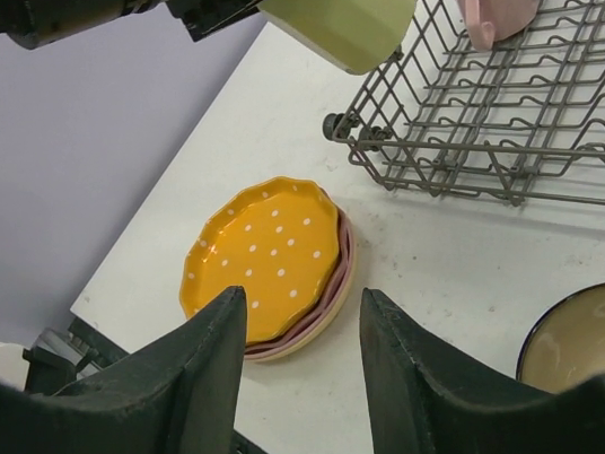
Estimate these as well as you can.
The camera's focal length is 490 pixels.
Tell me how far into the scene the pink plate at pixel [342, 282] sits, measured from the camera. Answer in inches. Maybe 18.1 inches.
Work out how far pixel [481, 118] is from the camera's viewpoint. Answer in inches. It's 20.6 inches away.
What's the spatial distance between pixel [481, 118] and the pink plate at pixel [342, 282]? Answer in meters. That's roughly 0.238 meters.
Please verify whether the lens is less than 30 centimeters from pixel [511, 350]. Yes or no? No.
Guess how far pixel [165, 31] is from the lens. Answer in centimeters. Looks like 84.0 centimeters.
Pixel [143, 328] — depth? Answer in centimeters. Its depth is about 64.8 centimeters.
